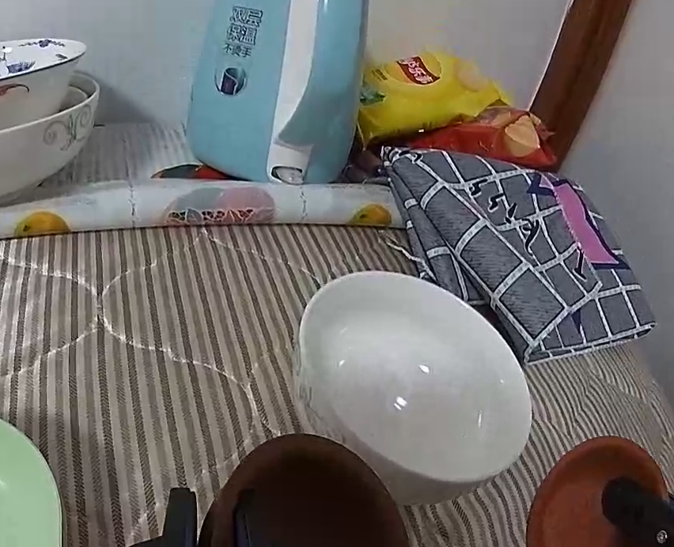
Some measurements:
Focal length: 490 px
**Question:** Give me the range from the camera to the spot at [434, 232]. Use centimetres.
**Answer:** 36.9 centimeters

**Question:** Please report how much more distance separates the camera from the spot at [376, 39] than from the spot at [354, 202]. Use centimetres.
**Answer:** 13.1 centimeters

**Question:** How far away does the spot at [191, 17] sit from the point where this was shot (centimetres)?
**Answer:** 41.8 centimeters

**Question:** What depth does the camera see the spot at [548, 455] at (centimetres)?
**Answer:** 29.0 centimeters

